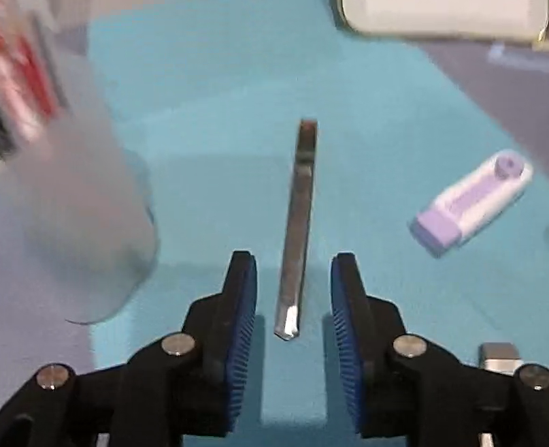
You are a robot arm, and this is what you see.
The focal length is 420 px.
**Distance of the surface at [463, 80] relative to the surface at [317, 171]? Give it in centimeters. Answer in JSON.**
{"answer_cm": 13.9}

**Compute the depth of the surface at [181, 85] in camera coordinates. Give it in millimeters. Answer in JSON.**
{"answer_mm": 273}

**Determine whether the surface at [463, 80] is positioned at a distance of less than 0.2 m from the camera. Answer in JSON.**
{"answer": false}

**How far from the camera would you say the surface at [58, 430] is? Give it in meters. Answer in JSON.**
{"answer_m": 0.058}

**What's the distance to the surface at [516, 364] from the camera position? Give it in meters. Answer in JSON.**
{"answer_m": 0.137}

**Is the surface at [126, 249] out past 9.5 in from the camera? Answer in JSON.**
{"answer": false}

